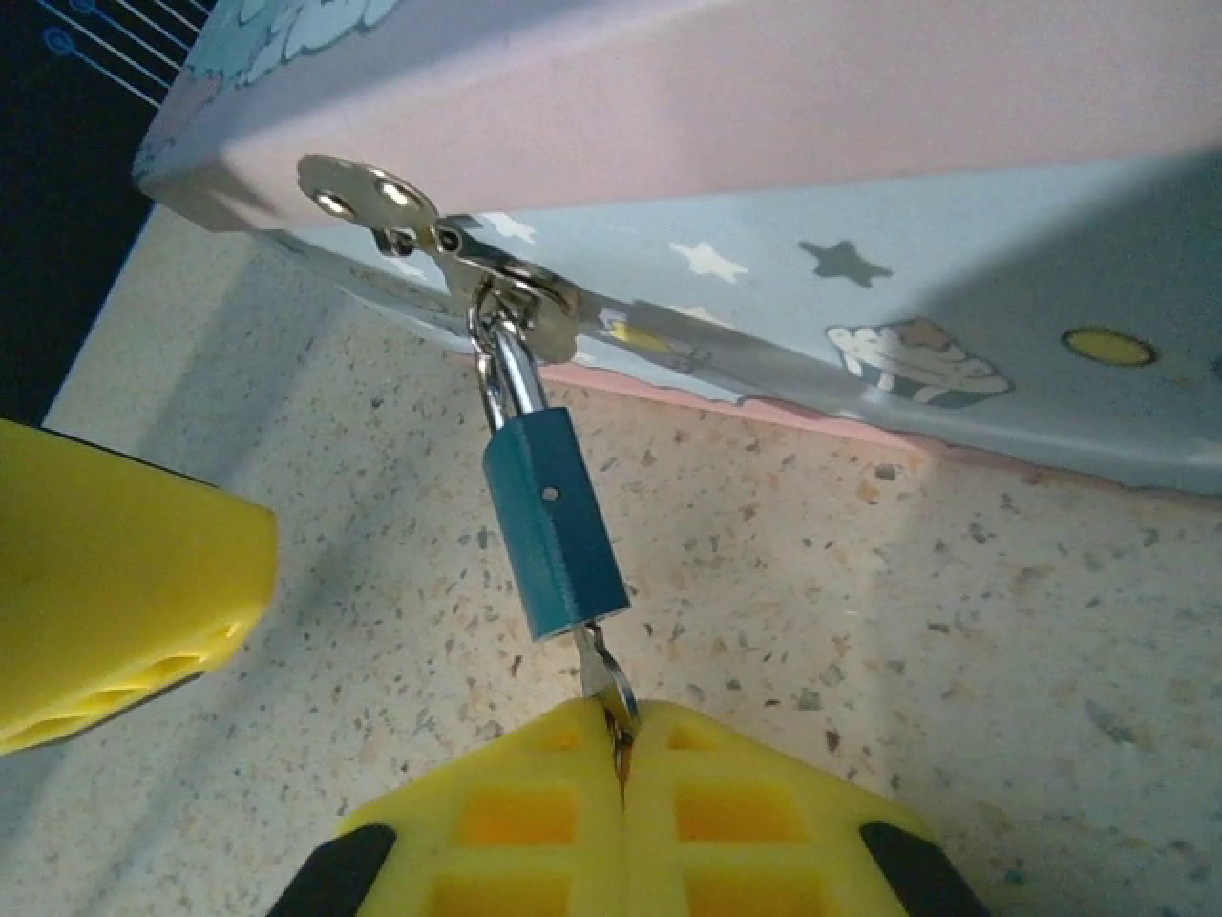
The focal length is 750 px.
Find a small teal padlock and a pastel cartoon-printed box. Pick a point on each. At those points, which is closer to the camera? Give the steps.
Small teal padlock: pixel (562, 558), depth ~ 8.1 cm
Pastel cartoon-printed box: pixel (787, 256), depth ~ 5.8 cm
Compare the depths: 5.8 < 8.1
Answer: pastel cartoon-printed box
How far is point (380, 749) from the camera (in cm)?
14.8
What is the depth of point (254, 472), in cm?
24.1
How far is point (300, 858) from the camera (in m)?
0.152
